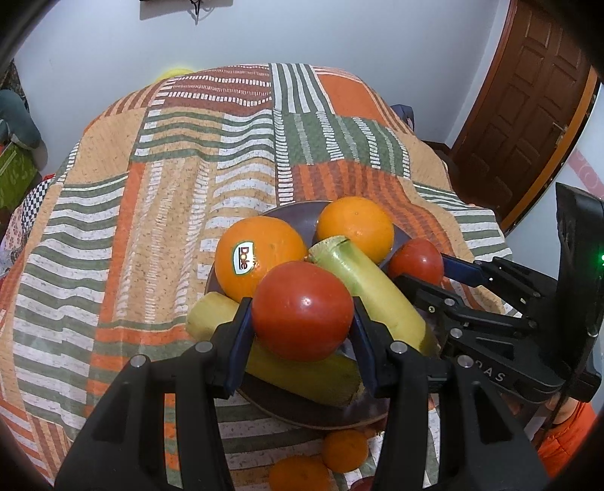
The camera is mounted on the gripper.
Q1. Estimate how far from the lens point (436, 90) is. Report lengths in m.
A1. Maybe 1.213 metres.

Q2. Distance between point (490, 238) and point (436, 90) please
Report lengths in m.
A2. Close to 1.629 metres.

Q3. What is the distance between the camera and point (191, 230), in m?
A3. The camera is 0.203 metres from point (191, 230).

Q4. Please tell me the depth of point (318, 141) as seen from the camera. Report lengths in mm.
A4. I'd say 293 millimetres.

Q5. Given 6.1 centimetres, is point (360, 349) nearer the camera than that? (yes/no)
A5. No.

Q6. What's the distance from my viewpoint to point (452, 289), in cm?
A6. 19.3 centimetres or so.

